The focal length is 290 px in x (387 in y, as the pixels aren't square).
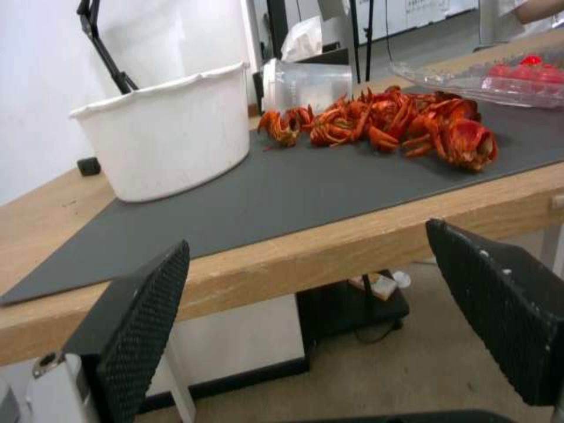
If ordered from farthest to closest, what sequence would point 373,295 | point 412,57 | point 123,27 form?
1. point 412,57
2. point 373,295
3. point 123,27

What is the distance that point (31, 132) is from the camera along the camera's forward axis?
2.526 ft

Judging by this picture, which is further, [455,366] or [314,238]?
[455,366]

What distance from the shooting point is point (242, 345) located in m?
1.045

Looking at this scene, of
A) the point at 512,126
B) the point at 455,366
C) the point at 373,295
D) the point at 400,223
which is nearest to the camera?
the point at 400,223

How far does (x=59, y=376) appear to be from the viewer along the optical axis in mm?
62

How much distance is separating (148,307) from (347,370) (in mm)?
1062

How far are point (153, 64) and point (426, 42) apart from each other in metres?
2.575

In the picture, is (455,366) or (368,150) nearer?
(368,150)

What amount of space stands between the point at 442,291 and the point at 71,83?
142.5 centimetres

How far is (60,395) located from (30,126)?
0.966m

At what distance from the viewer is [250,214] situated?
0.238 m

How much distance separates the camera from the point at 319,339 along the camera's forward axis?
1123 millimetres

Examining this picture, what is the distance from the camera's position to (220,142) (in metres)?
0.335

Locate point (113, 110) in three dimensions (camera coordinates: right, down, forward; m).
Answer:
(-0.168, -0.078, 0.285)

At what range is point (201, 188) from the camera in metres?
0.325

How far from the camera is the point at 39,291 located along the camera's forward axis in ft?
0.708

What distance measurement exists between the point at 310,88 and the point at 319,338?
84.3 cm

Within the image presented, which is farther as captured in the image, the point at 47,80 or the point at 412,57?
the point at 412,57

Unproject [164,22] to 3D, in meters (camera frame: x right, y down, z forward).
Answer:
(-0.293, -0.360, 0.713)

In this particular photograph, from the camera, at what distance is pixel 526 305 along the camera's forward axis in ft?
0.222

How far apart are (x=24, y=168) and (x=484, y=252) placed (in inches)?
41.85

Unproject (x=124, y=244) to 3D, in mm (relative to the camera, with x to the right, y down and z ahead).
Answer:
(-137, 21, 250)
